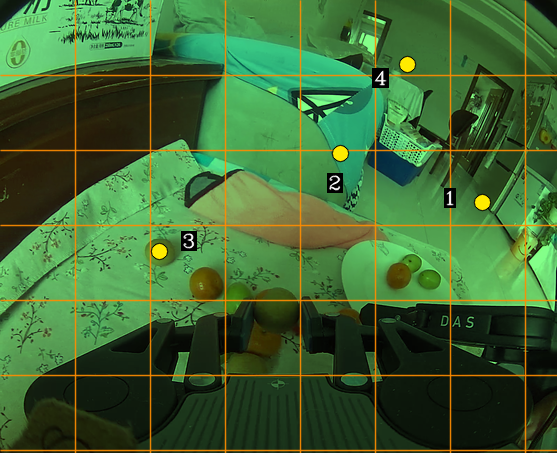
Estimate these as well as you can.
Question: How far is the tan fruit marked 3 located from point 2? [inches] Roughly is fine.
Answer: approximately 13 inches

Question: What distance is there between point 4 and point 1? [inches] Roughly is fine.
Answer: approximately 107 inches

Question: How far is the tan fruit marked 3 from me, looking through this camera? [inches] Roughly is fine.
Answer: approximately 9 inches

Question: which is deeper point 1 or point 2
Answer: point 1

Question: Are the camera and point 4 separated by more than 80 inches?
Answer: yes

